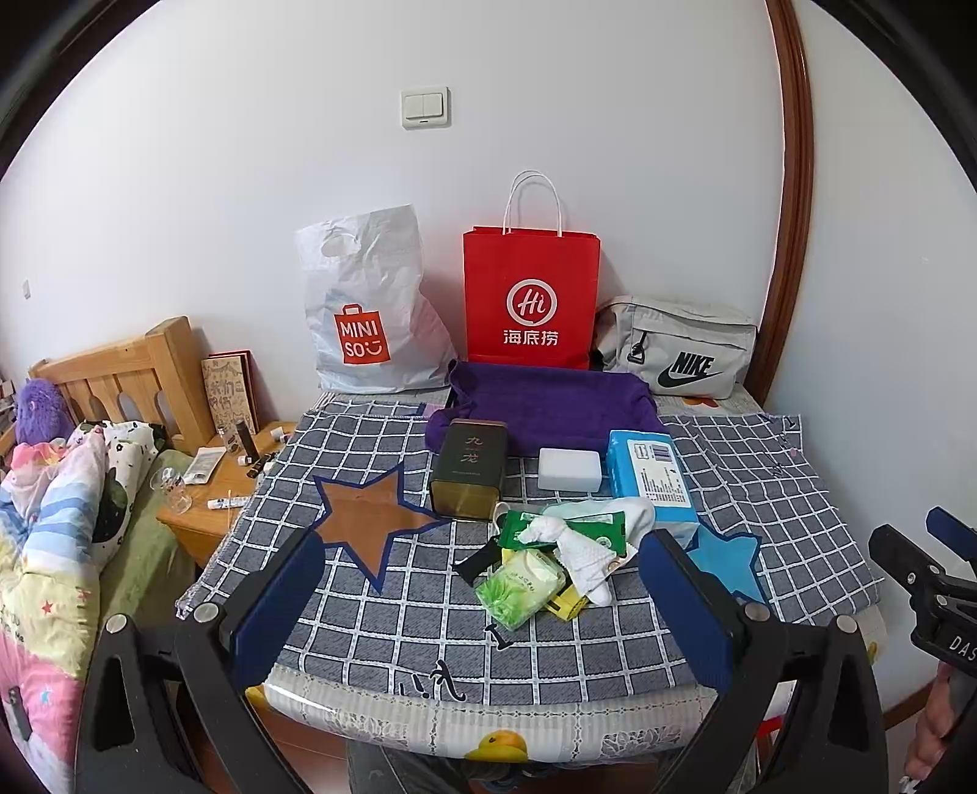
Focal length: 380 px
Operator: Would you mind estimating how wide the white sponge block is? Tell me briefly.
Robot: Something like 54 mm.
Operator: What distance is the blue tissue pack seen at (642,462) from the camera at? Tell me briefly.
Robot: Its depth is about 434 mm.
Operator: Camera distance of the grey checked cloth? Tell me briefly.
Robot: Maybe 314 mm.
